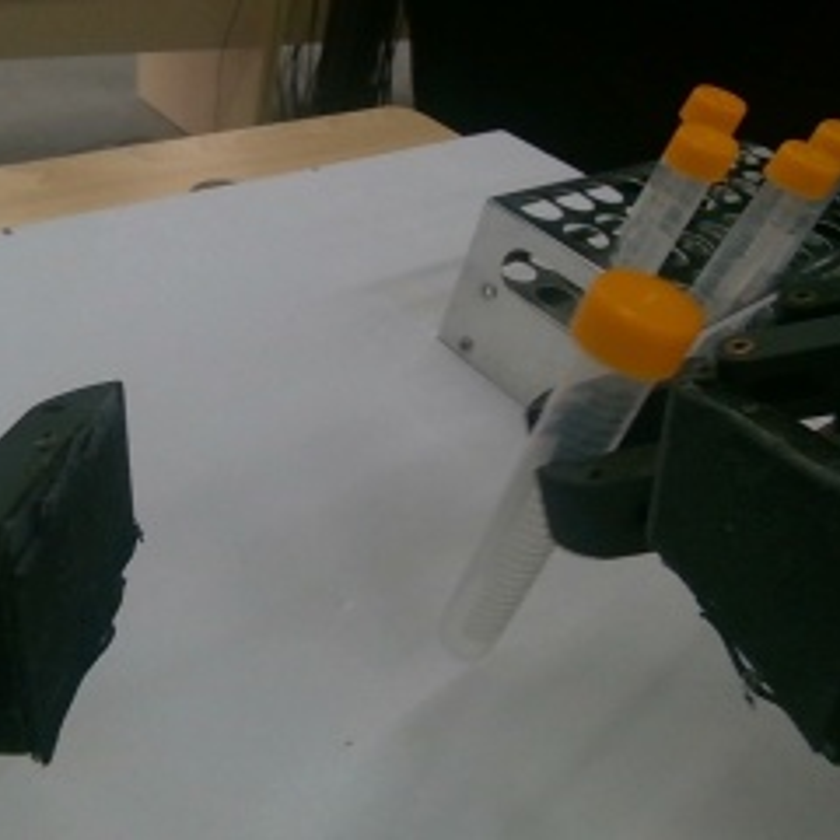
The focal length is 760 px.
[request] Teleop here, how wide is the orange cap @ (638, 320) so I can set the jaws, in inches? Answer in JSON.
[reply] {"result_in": 0.8}
